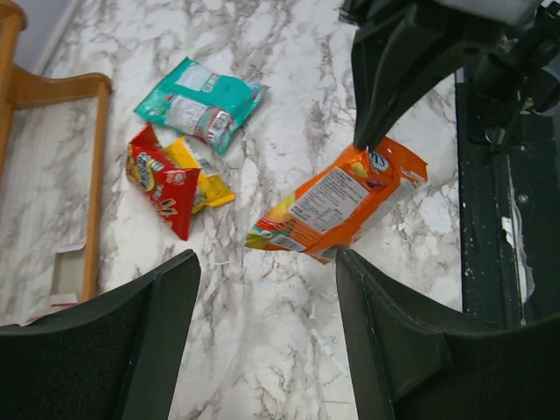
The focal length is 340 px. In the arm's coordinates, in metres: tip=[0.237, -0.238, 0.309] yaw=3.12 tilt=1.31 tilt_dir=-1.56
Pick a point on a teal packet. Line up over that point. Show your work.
Teal packet: pixel (203, 104)
Where the gripper would land: (304, 330)
Error right in the image ≈ -0.136 m
Error up in the image ≈ 0.317 m
Image right, in the arm's axes = (cos(yaw), sin(yaw)) = (cos(3.12), sin(3.12)) = (-1.000, 0.022)
Image up, in the arm's axes = (-sin(yaw), cos(yaw)) = (-0.022, -1.000)
Move = error right * image right + error up * image up = -0.136 * (-1.000, 0.022) + 0.317 * (-0.022, -1.000) = (0.129, -0.320) m
New position = tip + move = (0.237, -0.238) + (0.129, -0.320) = (0.366, -0.558) m
Distance to move = sqrt(0.129^2 + (-0.320)^2) = 0.345 m
Lined up to begin with (within 0.02 m)? 0.345 >= 0.02, so no
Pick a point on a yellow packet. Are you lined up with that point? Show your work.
Yellow packet: pixel (213, 192)
Where the gripper would land: (304, 330)
Error right in the image ≈ -0.119 m
Error up in the image ≈ 0.182 m
Image right, in the arm's axes = (cos(yaw), sin(yaw)) = (cos(3.12), sin(3.12)) = (-1.000, 0.022)
Image up, in the arm's axes = (-sin(yaw), cos(yaw)) = (-0.022, -1.000)
Move = error right * image right + error up * image up = -0.119 * (-1.000, 0.022) + 0.182 * (-0.022, -1.000) = (0.115, -0.185) m
New position = tip + move = (0.237, -0.238) + (0.115, -0.185) = (0.352, -0.423) m
Distance to move = sqrt(0.115^2 + (-0.185)^2) = 0.218 m
Lined up (within 0.02 m)? 0.218 >= 0.02, so no
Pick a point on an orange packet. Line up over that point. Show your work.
Orange packet: pixel (337, 206)
Where the gripper would land: (304, 330)
Error right in the image ≈ 0.040 m
Error up in the image ≈ 0.087 m
Image right, in the arm's axes = (cos(yaw), sin(yaw)) = (cos(3.12), sin(3.12)) = (-1.000, 0.022)
Image up, in the arm's axes = (-sin(yaw), cos(yaw)) = (-0.022, -1.000)
Move = error right * image right + error up * image up = 0.040 * (-1.000, 0.022) + 0.087 * (-0.022, -1.000) = (-0.042, -0.086) m
New position = tip + move = (0.237, -0.238) + (-0.042, -0.086) = (0.195, -0.324) m
Distance to move = sqrt((-0.042)^2 + (-0.086)^2) = 0.096 m
Lined up to begin with (within 0.02 m)? 0.096 >= 0.02, so no
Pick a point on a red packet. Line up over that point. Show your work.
Red packet: pixel (168, 184)
Where the gripper would land: (304, 330)
Error right in the image ≈ -0.153 m
Error up in the image ≈ 0.161 m
Image right, in the arm's axes = (cos(yaw), sin(yaw)) = (cos(3.12), sin(3.12)) = (-1.000, 0.022)
Image up, in the arm's axes = (-sin(yaw), cos(yaw)) = (-0.022, -1.000)
Move = error right * image right + error up * image up = -0.153 * (-1.000, 0.022) + 0.161 * (-0.022, -1.000) = (0.149, -0.164) m
New position = tip + move = (0.237, -0.238) + (0.149, -0.164) = (0.386, -0.402) m
Distance to move = sqrt(0.149^2 + (-0.164)^2) = 0.222 m
Lined up to begin with (within 0.02 m)? 0.222 >= 0.02, so no
